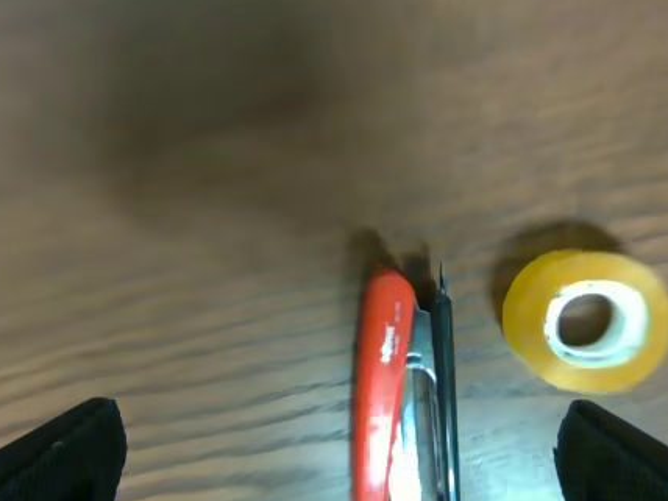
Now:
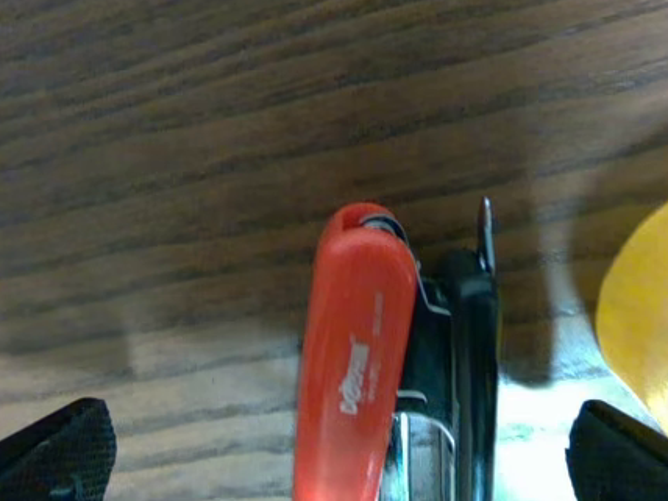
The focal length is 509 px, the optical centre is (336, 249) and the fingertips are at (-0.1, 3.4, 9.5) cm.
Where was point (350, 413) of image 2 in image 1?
[386, 362]
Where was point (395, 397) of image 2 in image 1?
[406, 355]
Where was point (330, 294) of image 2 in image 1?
[372, 301]
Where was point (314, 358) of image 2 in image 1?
[367, 335]
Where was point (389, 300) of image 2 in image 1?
[402, 305]
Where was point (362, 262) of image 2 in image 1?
[388, 287]
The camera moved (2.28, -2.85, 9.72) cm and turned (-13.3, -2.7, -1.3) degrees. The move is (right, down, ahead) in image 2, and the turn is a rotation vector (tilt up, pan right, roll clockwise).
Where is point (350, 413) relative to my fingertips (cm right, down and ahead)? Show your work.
Match in image 1: (386, 362)
Lens distortion: small
With the camera's turn undone = (386, 362) rotated by (13.3, 2.7, 1.3) degrees = (408, 244)
Shift in y = 244 − 413 = -169 px
Pixels from centre = 244 − 249 = -5 px
Depth = (focal length × move down − pixels from centre × move ahead) / shift = (509 × (-2.85) − (-5) × 9.72) / (-169) = (-1450.65 − (-48.6)) / (-169) = -1402.05 / (-169) = 8.3 cm
Right of the camera = (x − centre x) × depth / focal length = (350 − 336) × 8.3 / 509 = 0.2 cm
Down from the camera = (y − centre y) × depth / focal length = (413 − 249) × 8.3 / 509 = 2.7 cm
From the fingertips = (right, down, depth) − fingertips = (0.2, 2.7, 8.3) − (-0.1, 3.4, 9.5) = (0.3, -0.7, -1.2) cm
Between the fingers? maybe
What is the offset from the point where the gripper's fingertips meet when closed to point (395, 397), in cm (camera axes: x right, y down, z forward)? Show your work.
Match in image 1: (406, 355)
Lens distortion: small
With the camera's turn undone = (406, 355) rotated by (13.3, 2.7, 1.3) degrees = (428, 237)
Shift in y = 237 − 397 = -160 px
Pixels from centre = 237 − 249 = -12 px
Depth = (focal length × move down − pixels from centre × move ahead) / shift = (509 × (-2.85) − (-12) × 9.72) / (-160) = (-1450.65 − (-116.64)) / (-160) = -1334.01 / (-160) = 8.3 cm
Right of the camera = (x − centre x) × depth / focal length = (395 − 336) × 8.3 / 509 = 1.0 cm
Down from the camera = (y − centre y) × depth / focal length = (397 − 249) × 8.3 / 509 = 2.4 cm
From the fingertips = (right, down, depth) − fingertips = (1.0, 2.4, 8.3) − (-0.1, 3.4, 9.5) = (1.1, -1.0, -1.2) cm
Between the fingers? maybe
